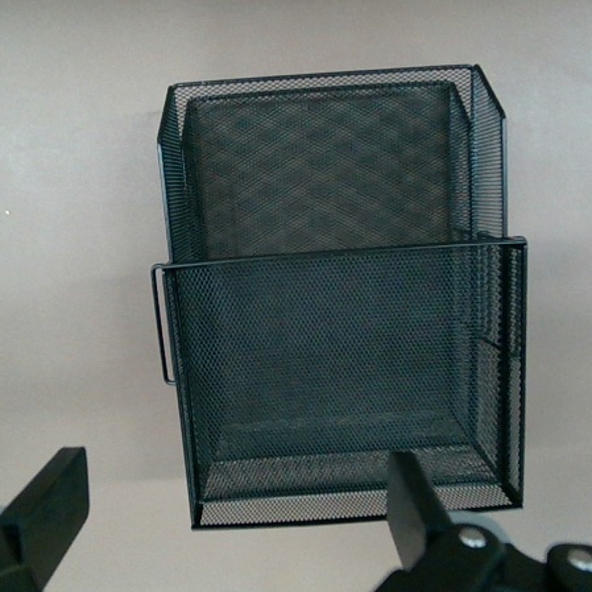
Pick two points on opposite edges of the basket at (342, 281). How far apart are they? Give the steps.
Real span ≈ 36.0 cm
Edge pixels: (326, 74), (356, 518)
Span in the image = √((356 − 326)² + (518 − 74)²) = 445 px
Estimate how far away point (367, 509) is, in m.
0.380
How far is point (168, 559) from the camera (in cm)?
55.1
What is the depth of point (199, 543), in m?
0.547
